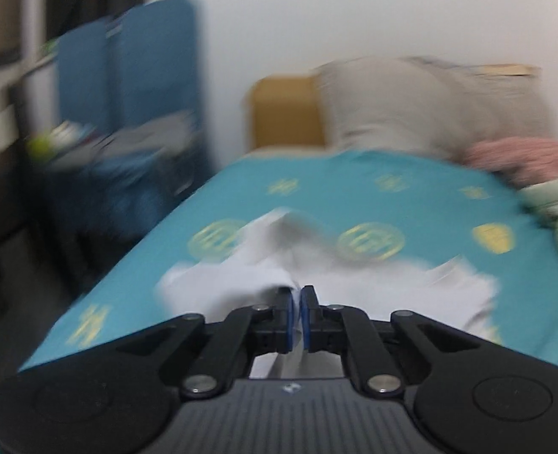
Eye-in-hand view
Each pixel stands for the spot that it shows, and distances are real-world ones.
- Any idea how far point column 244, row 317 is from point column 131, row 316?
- ~10.3 in
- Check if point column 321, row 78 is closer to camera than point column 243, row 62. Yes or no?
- Yes
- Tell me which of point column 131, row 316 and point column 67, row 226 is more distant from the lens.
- Point column 67, row 226
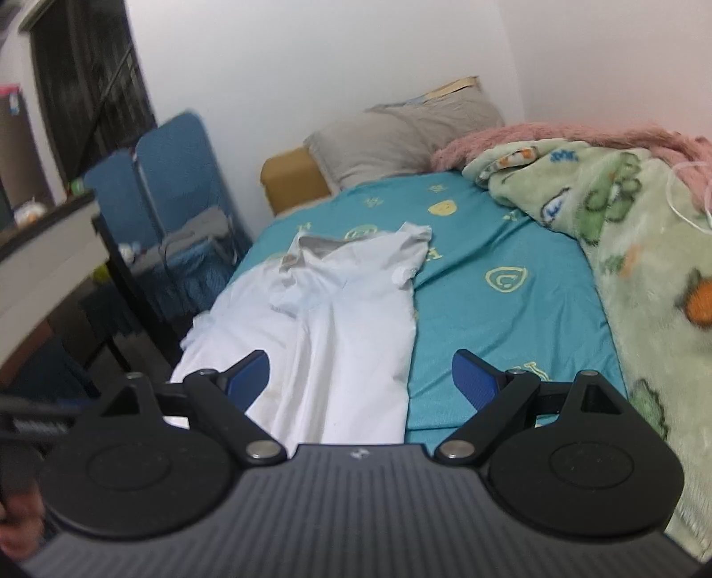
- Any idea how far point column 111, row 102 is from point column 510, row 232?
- ~71.4 in
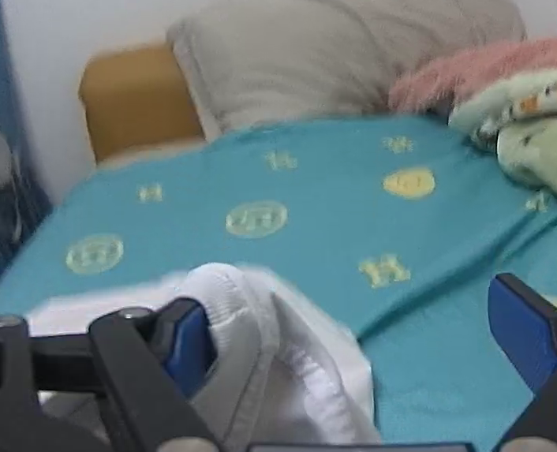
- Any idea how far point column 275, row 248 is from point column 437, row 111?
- ~18.4 in
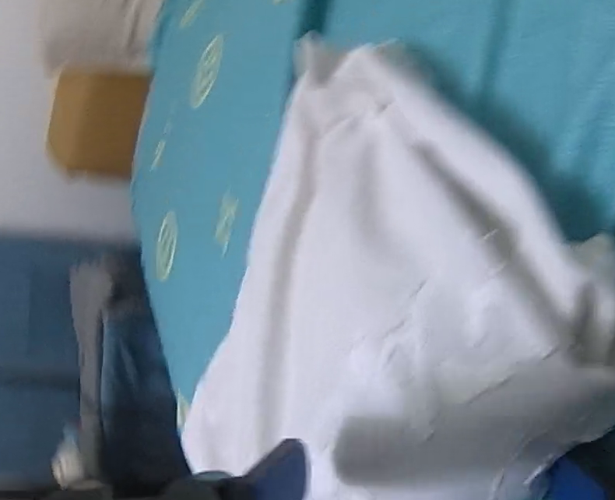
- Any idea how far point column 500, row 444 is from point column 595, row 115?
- ~3.9 in
